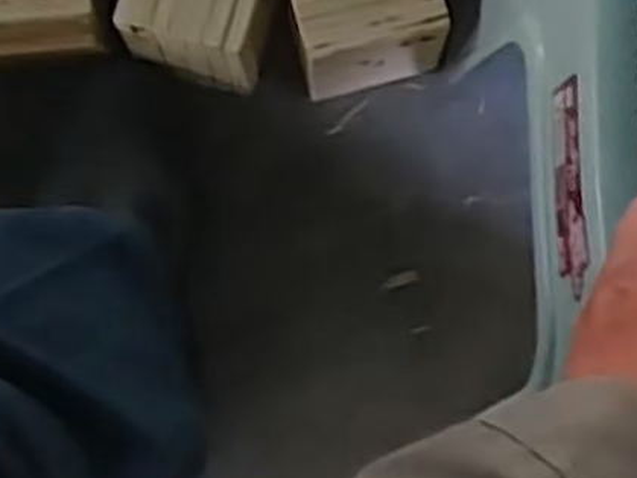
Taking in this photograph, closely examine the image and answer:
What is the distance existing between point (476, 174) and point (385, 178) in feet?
0.206

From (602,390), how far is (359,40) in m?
0.360

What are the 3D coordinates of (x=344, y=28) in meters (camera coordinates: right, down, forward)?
(0.016, -0.128, 0.661)

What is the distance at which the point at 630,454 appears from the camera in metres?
0.326

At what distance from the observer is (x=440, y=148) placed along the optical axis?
750 mm

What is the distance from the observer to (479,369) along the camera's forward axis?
29.18 inches

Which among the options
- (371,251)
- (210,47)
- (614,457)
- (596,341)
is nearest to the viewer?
(614,457)

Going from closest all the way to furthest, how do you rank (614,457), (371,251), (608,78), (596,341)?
(614,457), (596,341), (608,78), (371,251)

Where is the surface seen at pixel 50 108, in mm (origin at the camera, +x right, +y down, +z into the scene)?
(-175, -86, 733)

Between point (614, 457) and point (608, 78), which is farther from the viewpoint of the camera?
point (608, 78)

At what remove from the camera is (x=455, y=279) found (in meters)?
0.745

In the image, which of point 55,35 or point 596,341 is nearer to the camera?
point 596,341

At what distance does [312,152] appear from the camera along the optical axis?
74.4 centimetres

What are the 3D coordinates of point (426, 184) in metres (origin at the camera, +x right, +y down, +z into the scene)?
(0.074, -0.037, 0.750)

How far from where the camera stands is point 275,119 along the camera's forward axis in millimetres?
743

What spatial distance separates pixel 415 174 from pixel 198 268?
0.164 metres

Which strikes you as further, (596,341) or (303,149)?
(303,149)

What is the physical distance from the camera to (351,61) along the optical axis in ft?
2.233

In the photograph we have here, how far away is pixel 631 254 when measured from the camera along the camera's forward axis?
0.392 meters

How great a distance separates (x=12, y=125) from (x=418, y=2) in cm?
27.7

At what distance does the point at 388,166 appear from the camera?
2.459 feet

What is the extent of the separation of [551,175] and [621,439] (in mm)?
184
